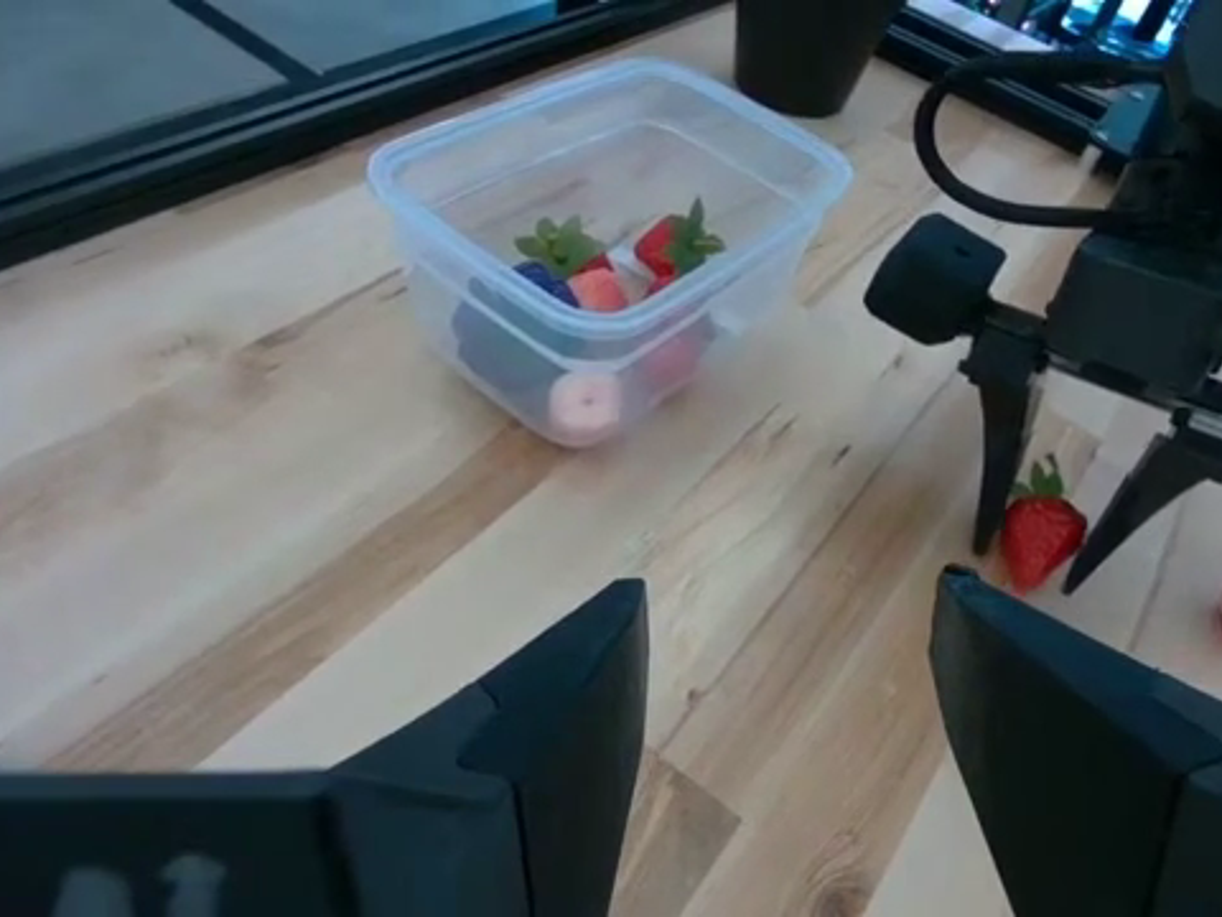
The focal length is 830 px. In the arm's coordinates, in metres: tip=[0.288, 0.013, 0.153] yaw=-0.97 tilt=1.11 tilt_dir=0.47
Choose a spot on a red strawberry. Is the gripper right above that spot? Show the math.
Red strawberry: pixel (1042, 533)
Going straight down, the gripper lands: below the picture
Offset right in the picture ≈ 0.154 m
Offset up in the picture ≈ 0.136 m
Picture right, in the arm's axes = (cos(yaw), sin(yaw)) = (cos(-0.97), sin(-0.97)) = (0.565, -0.825)
Picture up, in the arm's axes = (-sin(yaw), cos(yaw)) = (0.825, 0.565)
Move = offset right * picture right + offset up * picture up = 0.154 * (0.565, -0.825) + 0.136 * (0.825, 0.565) = (0.199, -0.050) m
Target = tip + move = (0.288, 0.013) + (0.199, -0.050) = (0.487, -0.037) m
Length of the move = sqrt(0.199^2 + (-0.050)^2) = 0.205 m
Lined up (within 0.02 m)? 0.205 >= 0.02, so no
